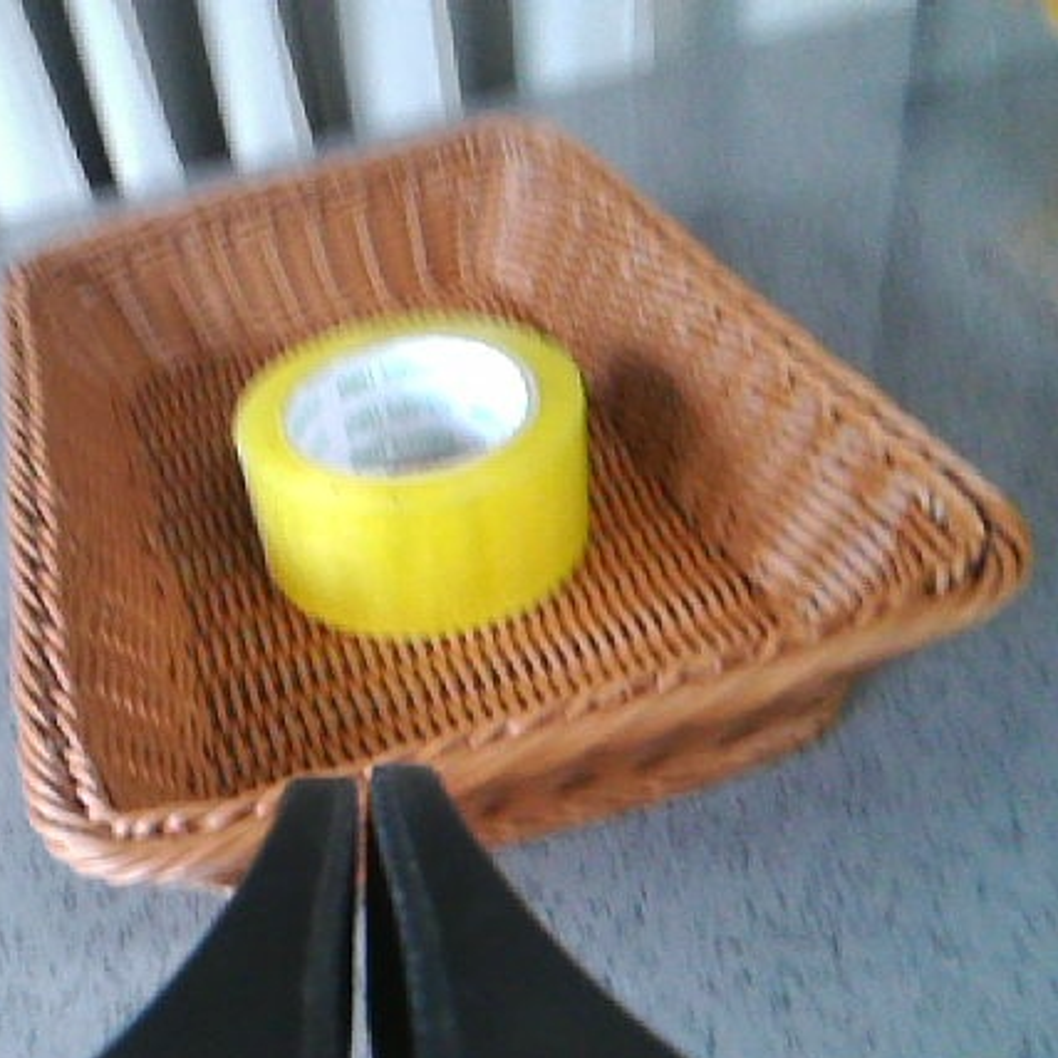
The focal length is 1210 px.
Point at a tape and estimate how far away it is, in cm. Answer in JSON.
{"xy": [412, 447], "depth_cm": 43.9}
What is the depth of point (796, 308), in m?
0.513
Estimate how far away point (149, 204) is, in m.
0.713
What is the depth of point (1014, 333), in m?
0.472
